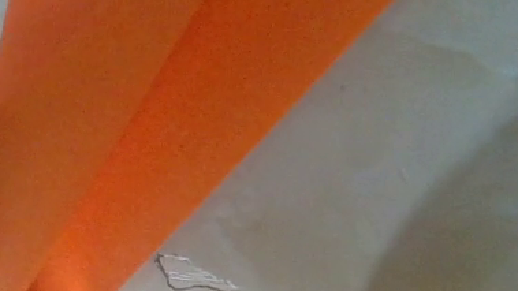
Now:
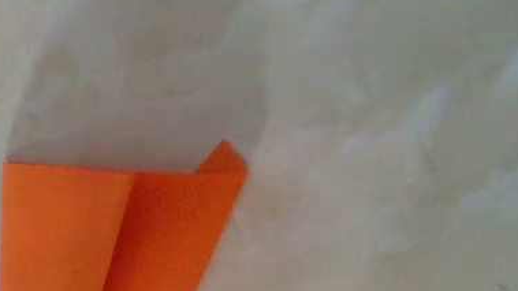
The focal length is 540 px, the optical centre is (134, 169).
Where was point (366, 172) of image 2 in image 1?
out of view
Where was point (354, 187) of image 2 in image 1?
out of view
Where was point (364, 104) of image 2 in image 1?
out of view
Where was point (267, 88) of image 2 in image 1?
out of view
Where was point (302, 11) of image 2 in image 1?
out of view
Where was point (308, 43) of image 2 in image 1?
out of view
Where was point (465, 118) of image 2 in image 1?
out of view
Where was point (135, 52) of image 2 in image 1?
out of view
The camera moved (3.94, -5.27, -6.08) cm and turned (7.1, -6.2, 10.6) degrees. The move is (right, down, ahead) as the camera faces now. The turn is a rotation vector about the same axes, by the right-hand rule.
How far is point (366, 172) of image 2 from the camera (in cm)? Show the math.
In image 1: out of view, so can't triangulate
Depth by eye ≈ 10.4 cm
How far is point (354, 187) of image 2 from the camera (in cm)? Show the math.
In image 1: out of view, so can't triangulate
Depth by eye ≈ 10.6 cm
